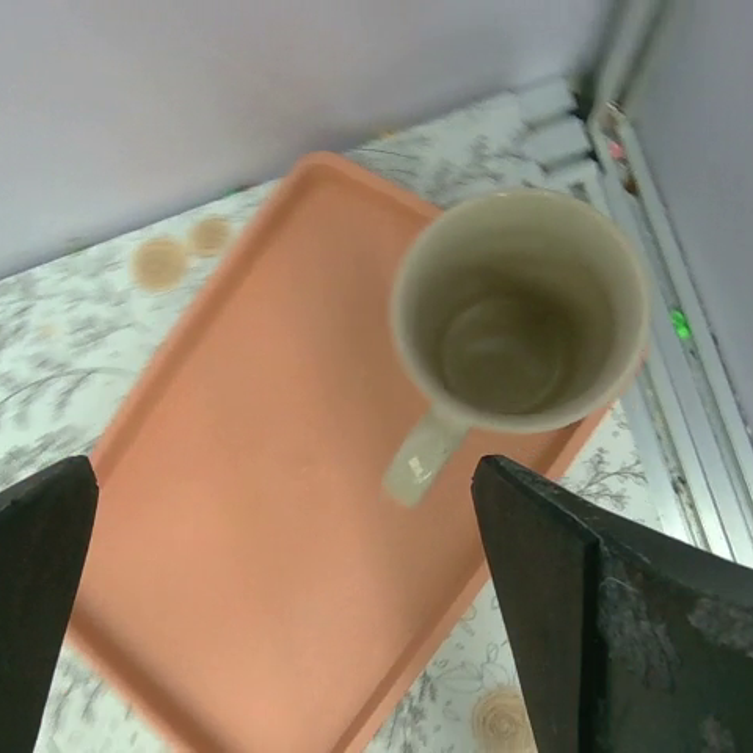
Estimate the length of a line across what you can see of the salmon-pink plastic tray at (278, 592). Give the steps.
Physical span ≈ 22.9 cm
Edge pixels: (150, 366), (472, 595)
Span in pixels = sqrt((472 - 150)^2 + (595 - 366)^2) = 395 px
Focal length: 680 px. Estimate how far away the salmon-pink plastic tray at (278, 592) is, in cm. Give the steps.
Distance = focal length * physical span / span in pixels = 680 * 22.9 / 395 = 39.4 cm
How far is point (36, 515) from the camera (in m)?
0.115
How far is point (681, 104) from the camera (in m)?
0.374
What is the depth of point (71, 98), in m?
0.343
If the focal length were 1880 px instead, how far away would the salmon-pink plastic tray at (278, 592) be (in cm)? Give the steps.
Distance = focal length * physical span / span in pixels = 1880 * 22.9 / 395 = 109.0 cm
